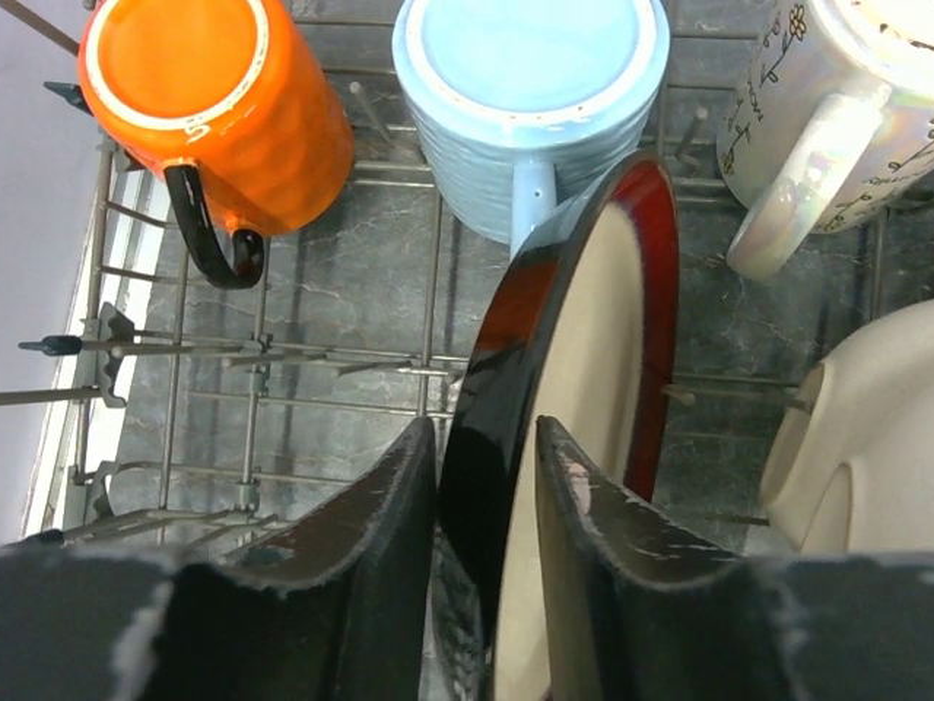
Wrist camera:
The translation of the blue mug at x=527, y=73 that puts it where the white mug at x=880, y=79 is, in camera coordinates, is 0.10 meters right, 0.02 meters down and 0.04 meters back.
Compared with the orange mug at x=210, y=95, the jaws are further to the right in the image.
